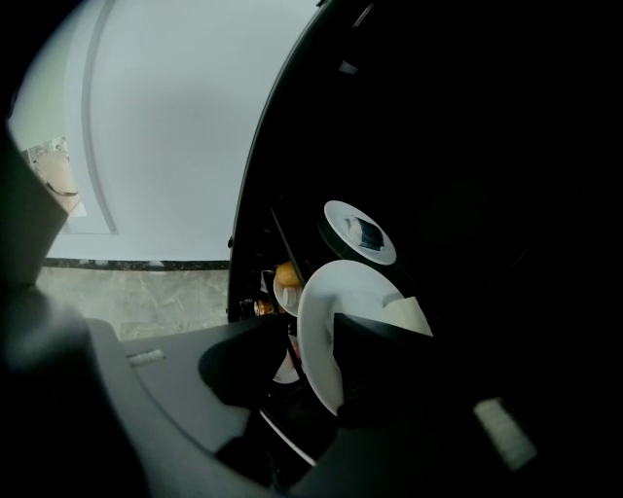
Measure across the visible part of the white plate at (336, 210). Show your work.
True size ≈ 14.4 cm
Edge pixels: (326, 203), (393, 261)
Apparent size = √((393 − 326)² + (261 − 203)²) = 89 px
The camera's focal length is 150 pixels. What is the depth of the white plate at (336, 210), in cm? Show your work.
Distance from the camera = focal length × true size ÷ apparent size = 150 × 14.4 ÷ 89 = 24.3 cm
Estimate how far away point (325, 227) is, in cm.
21.1
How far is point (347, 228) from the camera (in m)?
0.23
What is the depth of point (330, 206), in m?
0.24
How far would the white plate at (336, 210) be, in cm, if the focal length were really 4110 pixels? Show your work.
Distance from the camera = focal length × true size ÷ apparent size = 4110 × 14.4 ÷ 89 = 665.0 cm
